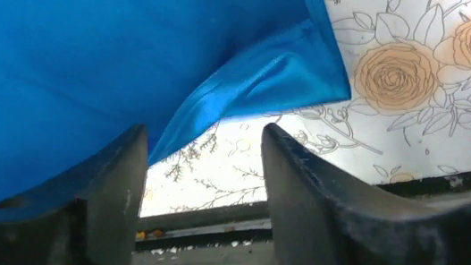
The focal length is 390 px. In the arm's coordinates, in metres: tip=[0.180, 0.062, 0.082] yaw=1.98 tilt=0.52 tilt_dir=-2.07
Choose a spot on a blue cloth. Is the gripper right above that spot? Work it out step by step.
Blue cloth: pixel (67, 2)
Where the gripper would land: (248, 62)
Error right in the picture ~ -0.117 m
Error up in the picture ~ 0.021 m
Picture right, in the arm's axes = (cos(yaw), sin(yaw)) = (cos(1.98), sin(1.98)) = (-0.398, 0.917)
Picture up, in the arm's axes = (-sin(yaw), cos(yaw)) = (-0.917, -0.398)
Move = error right * picture right + error up * picture up = -0.117 * (-0.398, 0.917) + 0.021 * (-0.917, -0.398) = (0.027, -0.116) m
Goal = tip + move = (0.180, 0.062) + (0.027, -0.116) = (0.207, -0.054) m
Length of the move = sqrt(0.027**2 + (-0.116)**2) = 0.119 m
Lined up (within 0.02 m)? 0.119 >= 0.02, so no
